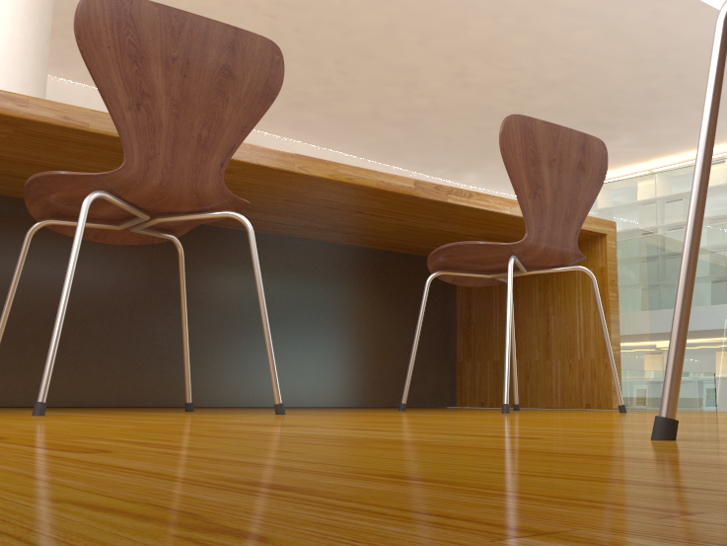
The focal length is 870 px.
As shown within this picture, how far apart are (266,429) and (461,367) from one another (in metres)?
2.55

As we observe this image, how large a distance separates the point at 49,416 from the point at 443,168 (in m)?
9.41

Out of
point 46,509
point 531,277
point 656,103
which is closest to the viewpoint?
point 46,509

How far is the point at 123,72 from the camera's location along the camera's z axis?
4.82ft

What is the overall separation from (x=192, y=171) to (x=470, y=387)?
75.6 inches

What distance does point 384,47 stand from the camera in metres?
7.38

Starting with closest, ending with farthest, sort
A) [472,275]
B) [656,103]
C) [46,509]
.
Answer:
[46,509]
[472,275]
[656,103]

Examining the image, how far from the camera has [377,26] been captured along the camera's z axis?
23.0ft

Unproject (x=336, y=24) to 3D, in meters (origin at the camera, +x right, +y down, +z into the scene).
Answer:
(-0.21, -2.00, 7.00)

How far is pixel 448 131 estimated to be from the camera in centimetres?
926

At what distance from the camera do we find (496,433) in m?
0.72

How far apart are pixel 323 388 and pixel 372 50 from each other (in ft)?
16.6

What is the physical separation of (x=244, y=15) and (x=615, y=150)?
4557mm

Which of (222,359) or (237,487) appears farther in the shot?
(222,359)

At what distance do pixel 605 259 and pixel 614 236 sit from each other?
0.08 m

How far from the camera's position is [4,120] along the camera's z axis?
1.75 metres

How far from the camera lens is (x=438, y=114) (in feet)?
28.8

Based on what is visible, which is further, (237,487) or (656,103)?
(656,103)

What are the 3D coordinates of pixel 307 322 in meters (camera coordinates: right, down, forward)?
(-0.19, 0.16, 2.93)

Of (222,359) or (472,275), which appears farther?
(222,359)

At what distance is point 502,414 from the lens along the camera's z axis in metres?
1.79

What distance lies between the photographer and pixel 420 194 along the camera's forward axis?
7.62 feet

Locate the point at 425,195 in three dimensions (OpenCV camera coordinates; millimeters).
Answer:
(167, -206, 2333)
